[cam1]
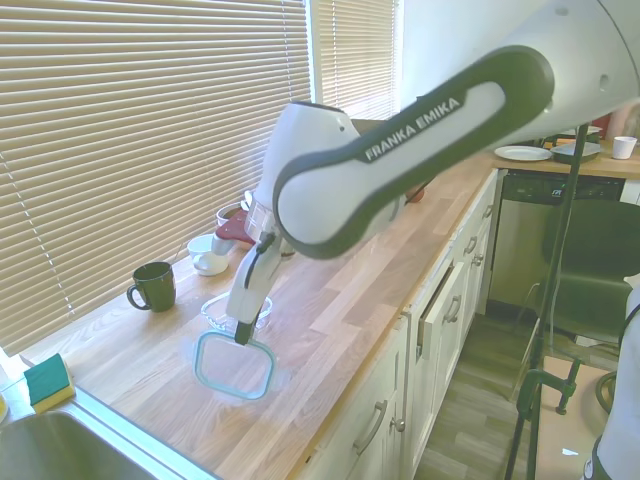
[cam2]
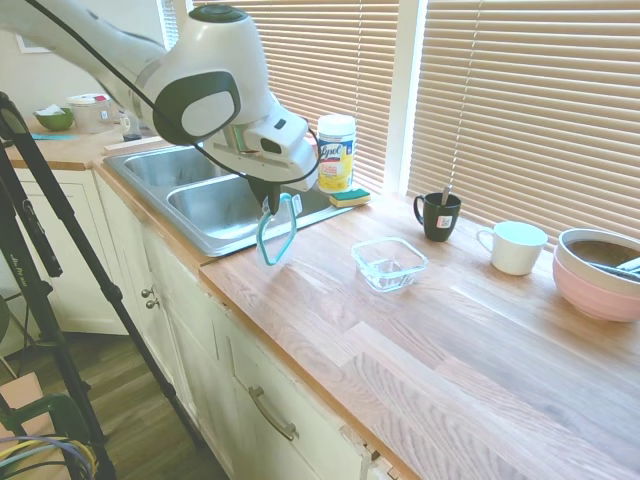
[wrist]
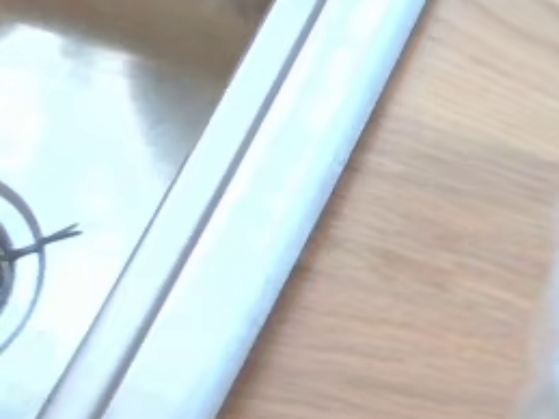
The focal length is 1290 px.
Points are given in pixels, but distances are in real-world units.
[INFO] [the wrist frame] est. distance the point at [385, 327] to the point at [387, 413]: 2.5 centimeters
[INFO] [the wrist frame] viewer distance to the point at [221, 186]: 36.0 centimeters
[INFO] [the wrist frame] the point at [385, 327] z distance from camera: 34.0 centimeters
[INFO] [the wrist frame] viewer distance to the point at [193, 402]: 32.9 centimeters
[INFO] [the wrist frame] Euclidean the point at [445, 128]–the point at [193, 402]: 10.7 centimeters
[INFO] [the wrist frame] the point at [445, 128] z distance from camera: 36.8 centimeters
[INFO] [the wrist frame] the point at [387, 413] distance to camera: 32.8 centimeters
